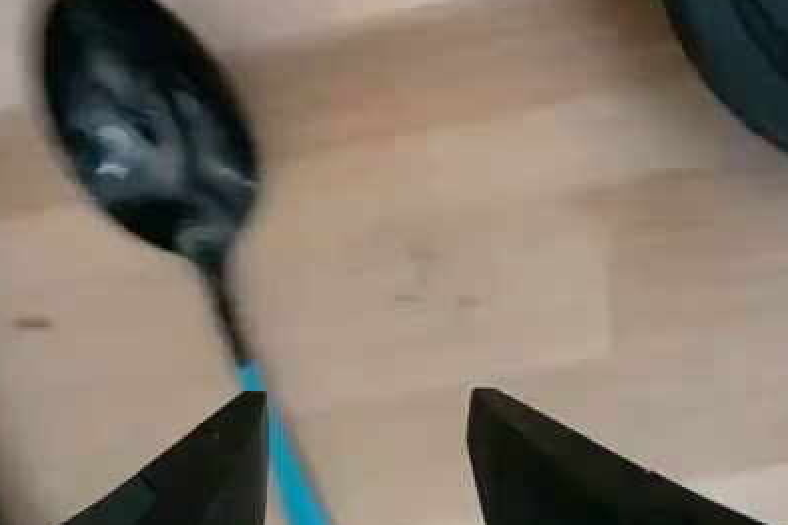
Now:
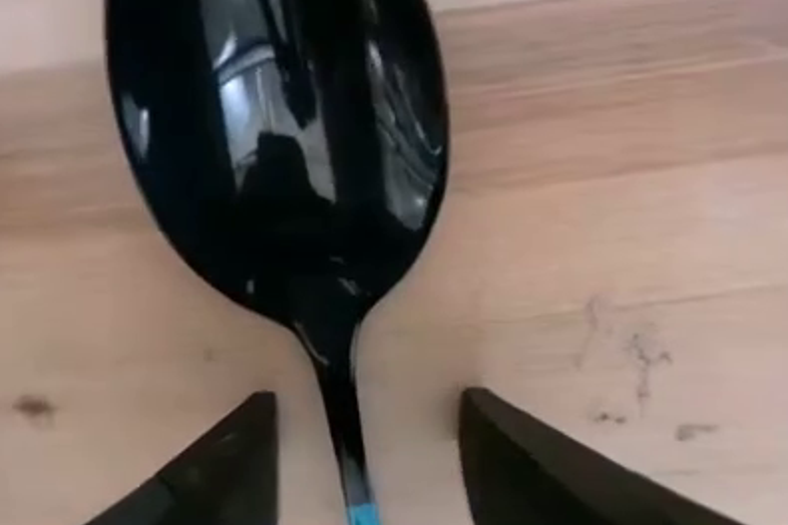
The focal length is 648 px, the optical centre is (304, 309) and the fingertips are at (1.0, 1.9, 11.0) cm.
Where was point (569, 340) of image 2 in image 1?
[372, 249]
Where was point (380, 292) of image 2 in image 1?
[236, 226]
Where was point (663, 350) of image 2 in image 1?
[434, 250]
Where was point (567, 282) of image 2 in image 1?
[364, 211]
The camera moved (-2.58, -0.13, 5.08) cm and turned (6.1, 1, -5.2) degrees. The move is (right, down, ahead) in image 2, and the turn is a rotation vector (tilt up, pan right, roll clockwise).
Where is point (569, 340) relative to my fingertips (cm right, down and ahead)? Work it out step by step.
Match in image 1: (372, 249)
Lens distortion: small
Corrected for the turn = (372, 249) rotated by (-6.1, -1, 5.2) degrees = (362, 324)
Shift in x = 362 - 569 = -207 px
Pixels from centre = 362 - 304 = 58 px
Depth = (focal length * move right - pixels from centre * move ahead) / shift = (648 * (-2.58) - 58 * 5.08) / (-207) = (-1671.84 - 294.64) / (-207) = -1966.48 / (-207) = 9.5 cm
Right of the camera = (x - centre x) * depth / focal length = (569 - 304) * 9.5 / 648 = 3.9 cm
Down from the camera = (y - centre y) * depth / focal length = (340 - 309) * 9.5 / 648 = 0.5 cm
From the fingertips = (right, down, depth) - fingertips = (3.9, 0.5, 9.5) - (1.0, 1.9, 11.0) = (2.9, -1.4, -1.5) cm
Between the fingers? no
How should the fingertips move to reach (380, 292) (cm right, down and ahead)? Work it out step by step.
Match in image 1: (236, 226)
Lens distortion: small
Corrected for the turn = (236, 226) rotated by (-6.1, -1, 5.2) degrees = (230, 289)
Shift in x = 230 - 380 = -150 px
Pixels from centre = 230 - 304 = -74 px
Depth = (focal length * move right - pixels from centre * move ahead) / shift = (648 * (-2.58) - (-74) * 5.08) / (-150) = (-1671.84 - (-375.92)) / (-150) = -1295.92 / (-150) = 8.6 cm
Right of the camera = (x - centre x) * depth / focal length = (380 - 304) * 8.6 / 648 = 1.0 cm
Down from the camera = (y - centre y) * depth / focal length = (292 - 309) * 8.6 / 648 = -0.2 cm
From the fingertips = (right, down, depth) - fingertips = (1.0, -0.2, 8.6) - (1.0, 1.9, 11.0) = (0.0, -2.1, -2.4) cm
Between the fingers? no
